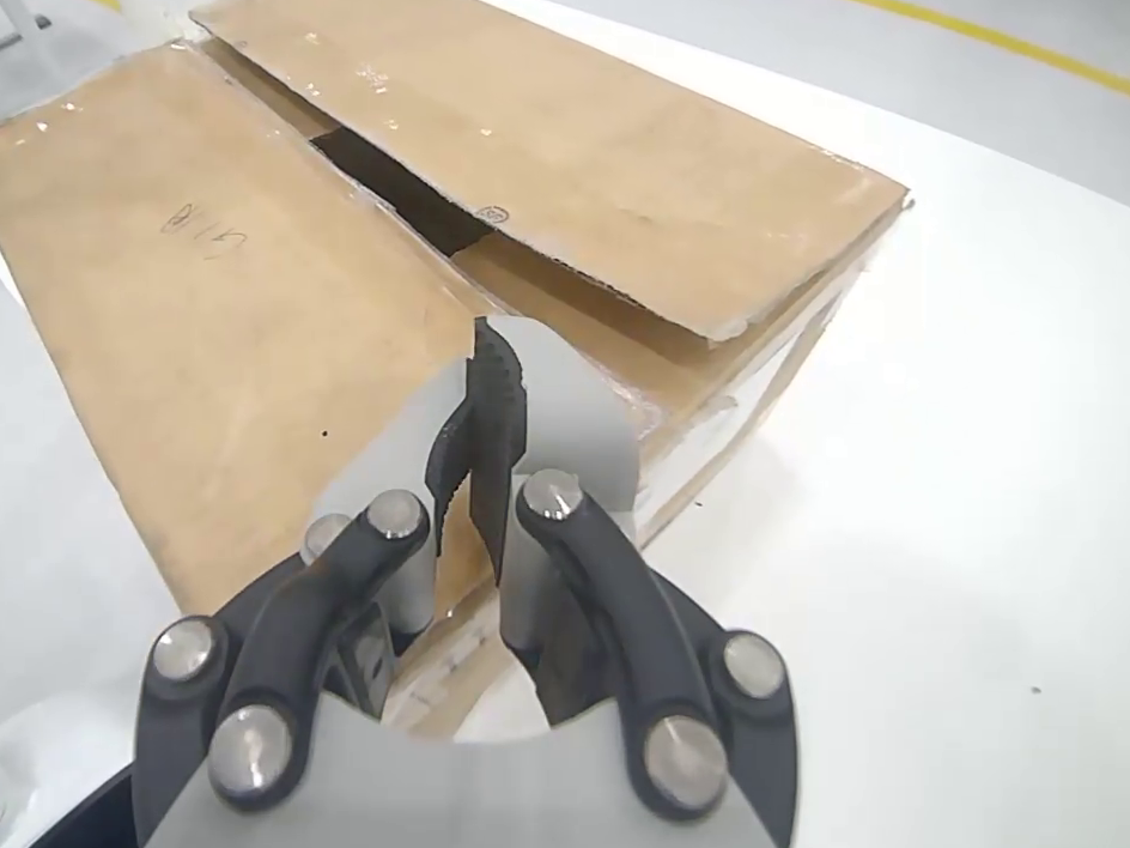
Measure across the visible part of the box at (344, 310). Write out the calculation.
Actual size ≈ 23.8 cm
Edges: (88, 431), (753, 118)
Size in pixels = sqrt((753 - 88)^2 + (431 - 118)^2) = 735 px
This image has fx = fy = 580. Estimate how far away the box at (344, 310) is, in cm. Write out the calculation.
Depth = focal length * actual size / size in pixels = 580 * 23.8 / 735 = 18.8 cm
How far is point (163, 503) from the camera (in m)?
0.145
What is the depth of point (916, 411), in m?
0.311
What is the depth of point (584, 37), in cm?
55.8
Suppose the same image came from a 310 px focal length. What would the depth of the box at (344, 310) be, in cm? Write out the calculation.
Depth = focal length * actual size / size in pixels = 310 * 23.8 / 735 = 10.0 cm
